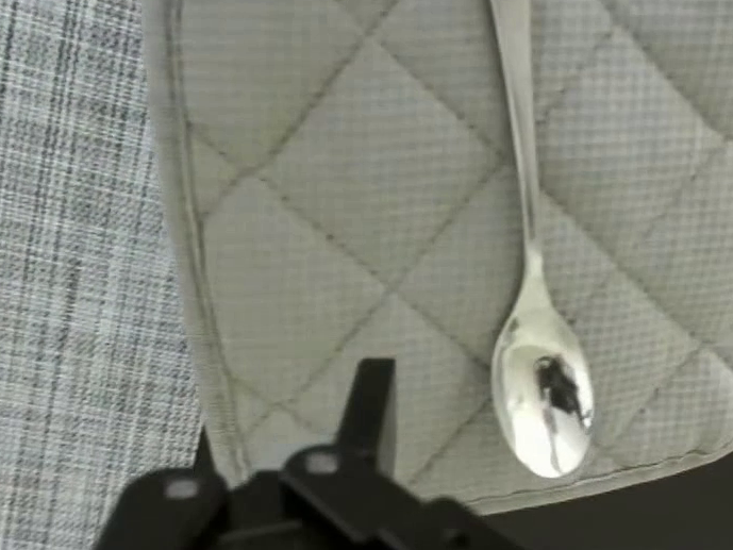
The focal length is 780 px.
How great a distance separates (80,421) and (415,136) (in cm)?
22.8

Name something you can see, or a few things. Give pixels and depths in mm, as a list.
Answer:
- grey placemat (12, 343): 356 mm
- spoon (527, 172): 231 mm
- pot holder (373, 181): 229 mm

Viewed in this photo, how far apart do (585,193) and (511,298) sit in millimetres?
40

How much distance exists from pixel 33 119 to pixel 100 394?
121 millimetres

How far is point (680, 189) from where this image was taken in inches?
9.56

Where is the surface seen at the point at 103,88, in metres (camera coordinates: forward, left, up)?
(0.330, 0.104, 0.075)

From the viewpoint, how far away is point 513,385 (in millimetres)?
238

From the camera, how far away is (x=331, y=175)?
0.750 feet

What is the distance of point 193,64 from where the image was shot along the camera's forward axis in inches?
8.59

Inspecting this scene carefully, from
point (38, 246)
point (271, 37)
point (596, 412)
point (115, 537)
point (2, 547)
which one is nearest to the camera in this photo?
point (115, 537)

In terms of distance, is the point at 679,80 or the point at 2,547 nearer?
the point at 679,80

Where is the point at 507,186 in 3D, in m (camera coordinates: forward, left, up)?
(0.234, -0.043, 0.027)

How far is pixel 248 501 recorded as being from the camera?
115 mm

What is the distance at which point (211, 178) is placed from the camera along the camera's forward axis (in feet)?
0.746

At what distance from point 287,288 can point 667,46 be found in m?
0.135

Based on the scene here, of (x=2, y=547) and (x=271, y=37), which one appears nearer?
(x=271, y=37)

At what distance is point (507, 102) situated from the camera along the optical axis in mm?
227

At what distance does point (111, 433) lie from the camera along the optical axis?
371 mm
